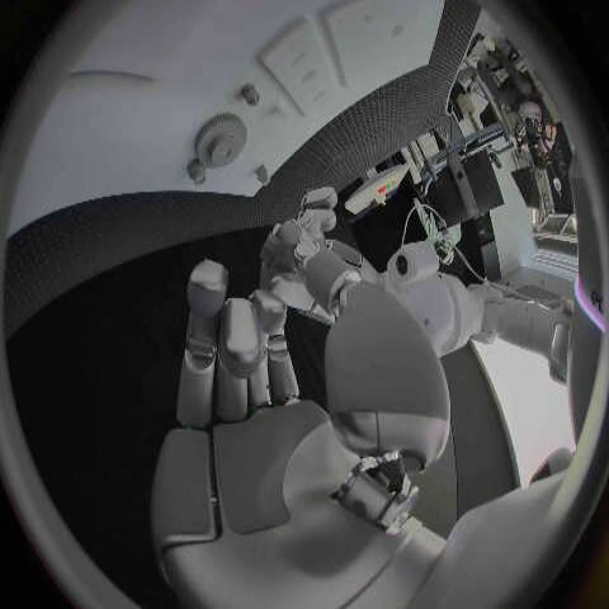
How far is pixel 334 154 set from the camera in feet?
1.064

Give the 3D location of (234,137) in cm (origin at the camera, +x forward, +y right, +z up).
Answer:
(14.3, -7.0, 14.2)

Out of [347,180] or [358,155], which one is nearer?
[358,155]

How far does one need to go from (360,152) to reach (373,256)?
84.37 inches

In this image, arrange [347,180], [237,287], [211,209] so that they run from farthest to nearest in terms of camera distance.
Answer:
[237,287] > [347,180] > [211,209]

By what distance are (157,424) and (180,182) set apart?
1.656 feet

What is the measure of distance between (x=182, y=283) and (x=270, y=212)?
1.264ft

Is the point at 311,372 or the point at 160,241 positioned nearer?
the point at 160,241

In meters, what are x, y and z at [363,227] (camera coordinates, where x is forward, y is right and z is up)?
(2.325, 0.943, 0.896)

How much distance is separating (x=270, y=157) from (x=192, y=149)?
132 millimetres

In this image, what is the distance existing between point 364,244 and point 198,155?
249.5 centimetres

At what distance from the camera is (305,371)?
0.847 metres

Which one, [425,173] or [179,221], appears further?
[425,173]

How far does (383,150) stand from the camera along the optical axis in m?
0.400

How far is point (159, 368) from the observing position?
1.310ft

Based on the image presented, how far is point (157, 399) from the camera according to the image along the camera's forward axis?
0.367 metres

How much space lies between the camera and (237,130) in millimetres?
139

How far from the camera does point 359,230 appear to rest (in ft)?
7.685

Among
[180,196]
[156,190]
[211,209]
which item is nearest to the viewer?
[156,190]

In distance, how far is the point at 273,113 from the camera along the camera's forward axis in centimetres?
15.5

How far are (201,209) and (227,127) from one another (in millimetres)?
154

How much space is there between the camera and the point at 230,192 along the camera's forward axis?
0.252 m

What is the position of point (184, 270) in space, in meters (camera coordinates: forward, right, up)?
(0.555, -0.431, 0.099)
